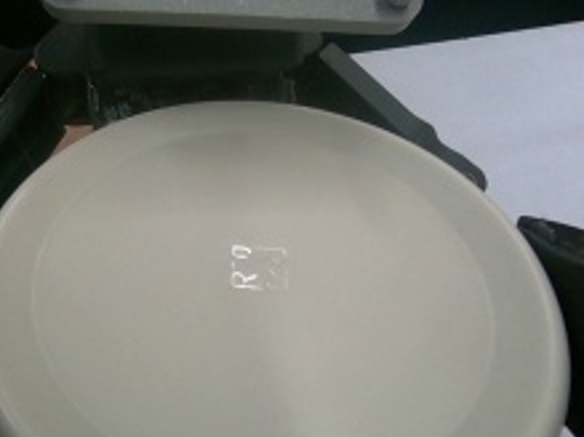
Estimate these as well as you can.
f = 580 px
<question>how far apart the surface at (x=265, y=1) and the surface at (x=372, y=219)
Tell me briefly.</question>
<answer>Roughly 3.9 centimeters in a straight line.</answer>
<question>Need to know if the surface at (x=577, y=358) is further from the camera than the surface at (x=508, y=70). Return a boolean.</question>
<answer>false</answer>
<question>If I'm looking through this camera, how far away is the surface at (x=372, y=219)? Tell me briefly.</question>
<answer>8.7 centimeters or so.</answer>
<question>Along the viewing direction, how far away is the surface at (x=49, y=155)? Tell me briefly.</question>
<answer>It's roughly 14.5 centimeters from the lens.</answer>
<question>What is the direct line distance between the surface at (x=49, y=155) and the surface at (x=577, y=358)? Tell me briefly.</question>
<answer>I'd say 12.3 centimeters.</answer>
